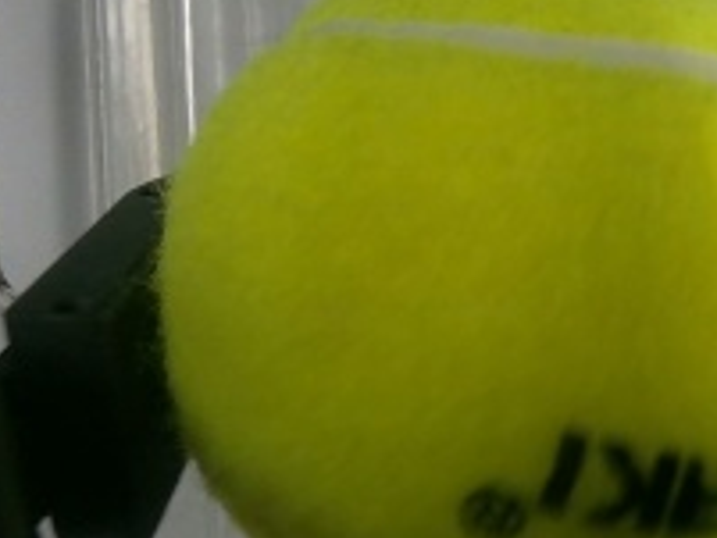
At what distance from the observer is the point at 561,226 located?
0.06 m

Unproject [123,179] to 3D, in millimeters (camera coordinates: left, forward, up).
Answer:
(45, 157, 18)

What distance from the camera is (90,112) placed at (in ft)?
0.52

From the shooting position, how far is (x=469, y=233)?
5.6cm

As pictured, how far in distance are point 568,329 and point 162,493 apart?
0.05 m

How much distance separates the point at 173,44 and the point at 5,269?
55 millimetres

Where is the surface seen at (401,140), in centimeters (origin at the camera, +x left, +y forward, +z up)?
(-0.3, 5.8, 1.0)

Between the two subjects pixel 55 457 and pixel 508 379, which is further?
pixel 55 457

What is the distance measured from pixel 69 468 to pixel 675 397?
0.06m

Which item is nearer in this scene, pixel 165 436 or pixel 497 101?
pixel 497 101

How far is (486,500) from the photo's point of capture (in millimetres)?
56

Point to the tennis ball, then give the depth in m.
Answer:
[529,286], 0.055 m

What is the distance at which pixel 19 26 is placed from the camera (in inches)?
6.29

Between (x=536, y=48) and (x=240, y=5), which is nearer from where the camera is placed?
(x=536, y=48)

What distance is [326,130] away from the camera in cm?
6.0

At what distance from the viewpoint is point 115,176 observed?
0.16m

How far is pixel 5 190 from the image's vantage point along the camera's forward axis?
16.0cm

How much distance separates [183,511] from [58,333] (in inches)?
3.69
